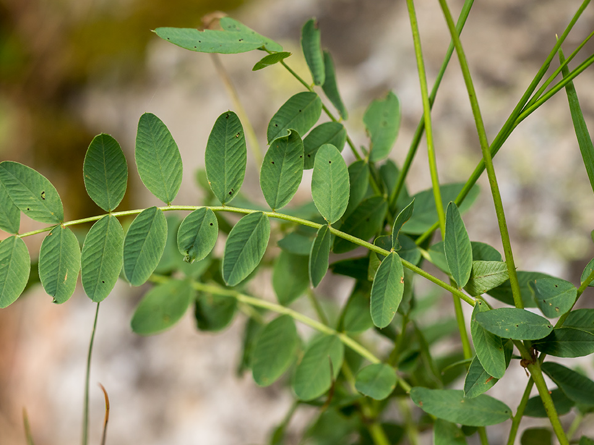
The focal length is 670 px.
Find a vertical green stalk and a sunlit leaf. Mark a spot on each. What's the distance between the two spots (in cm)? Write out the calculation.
Vertical green stalk: pixel (477, 122), depth ≈ 14.2 cm
Sunlit leaf: pixel (158, 158), depth ≈ 16.1 cm
Gap in the image plane ≈ 7.0 cm
Depth gap = 16.1 − 14.2 = 1.9 cm
Straight-line distance = √(gap in the image plane² + depth gap²) = √(7.0² + 1.9²) = 7.3 cm
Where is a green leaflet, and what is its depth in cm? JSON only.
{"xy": [460, 406], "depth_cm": 15.3}
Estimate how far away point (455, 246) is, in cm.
14.7
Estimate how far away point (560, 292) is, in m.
0.142
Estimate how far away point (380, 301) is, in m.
0.149
